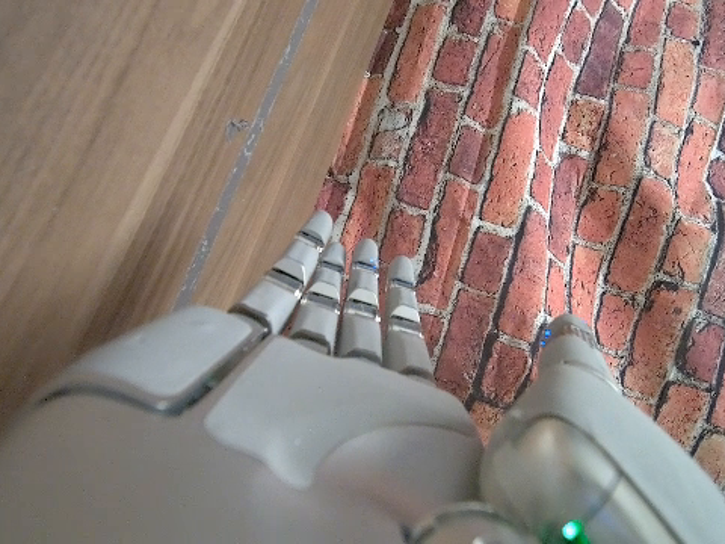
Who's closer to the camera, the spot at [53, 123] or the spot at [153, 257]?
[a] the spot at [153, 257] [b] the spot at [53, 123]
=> b
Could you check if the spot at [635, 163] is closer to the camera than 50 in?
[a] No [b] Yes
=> b
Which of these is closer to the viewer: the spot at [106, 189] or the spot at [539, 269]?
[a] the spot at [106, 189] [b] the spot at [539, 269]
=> a
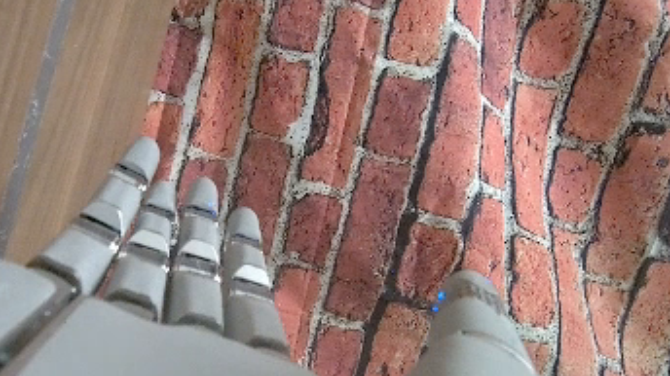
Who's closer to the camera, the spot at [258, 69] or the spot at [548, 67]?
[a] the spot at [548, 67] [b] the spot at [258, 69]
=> b
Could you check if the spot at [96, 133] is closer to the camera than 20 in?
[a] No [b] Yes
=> b
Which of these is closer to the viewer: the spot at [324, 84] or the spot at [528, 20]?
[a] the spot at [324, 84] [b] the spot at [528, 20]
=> a
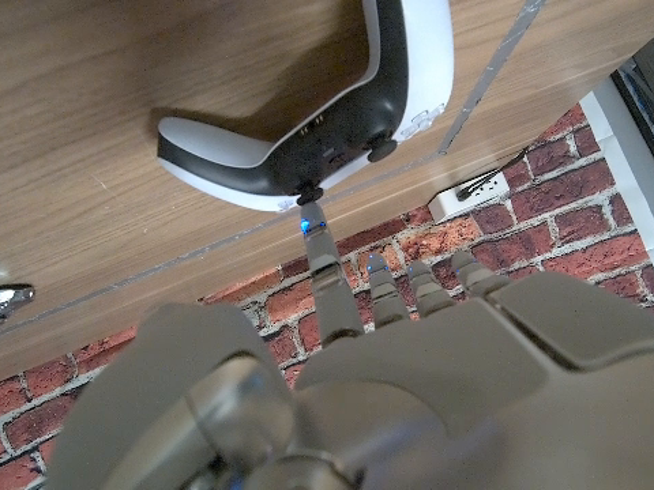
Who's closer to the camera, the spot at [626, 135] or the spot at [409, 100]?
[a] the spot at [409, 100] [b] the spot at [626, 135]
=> a
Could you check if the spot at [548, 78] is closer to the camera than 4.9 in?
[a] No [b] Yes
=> a
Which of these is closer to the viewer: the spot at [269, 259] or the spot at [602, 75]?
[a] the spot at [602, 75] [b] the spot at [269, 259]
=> a
